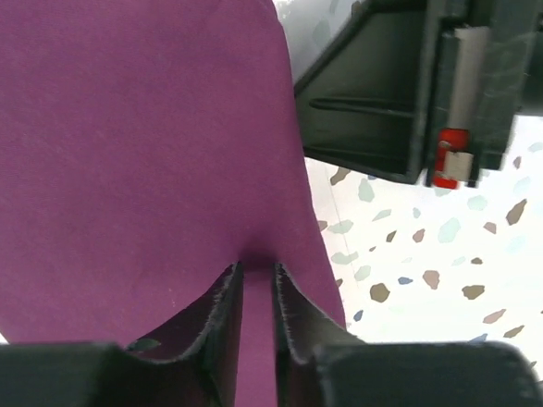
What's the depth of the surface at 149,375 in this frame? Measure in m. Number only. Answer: 0.043
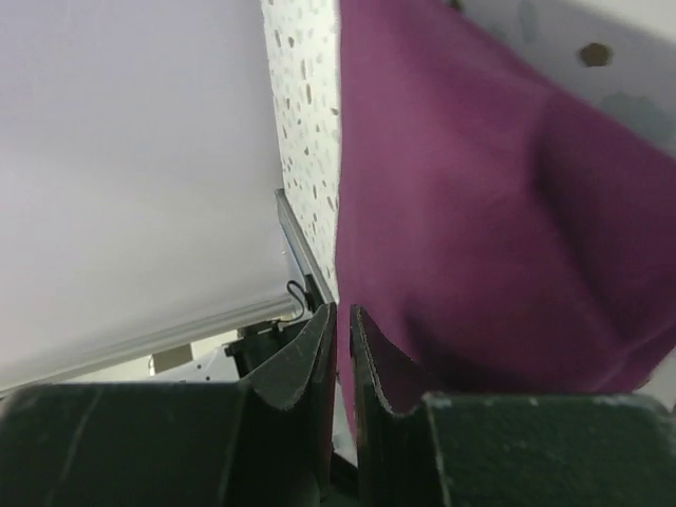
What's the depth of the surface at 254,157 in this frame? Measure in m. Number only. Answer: 0.699
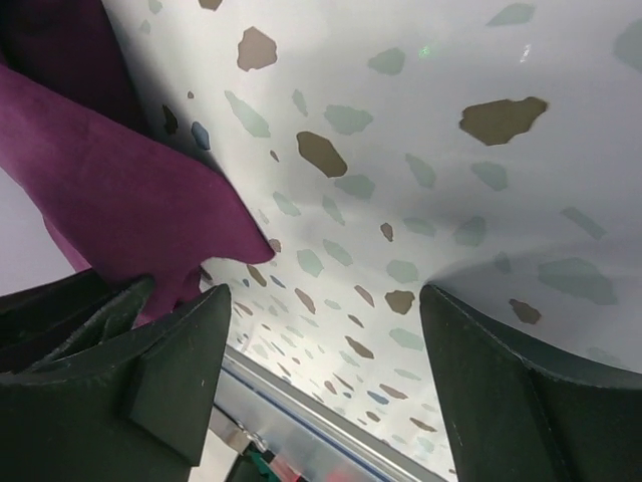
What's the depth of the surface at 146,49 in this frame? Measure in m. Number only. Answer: 0.158
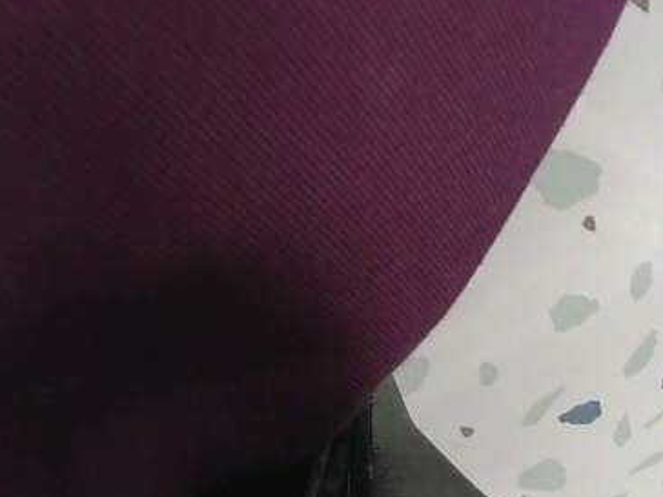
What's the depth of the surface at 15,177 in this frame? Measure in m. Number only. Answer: 0.085
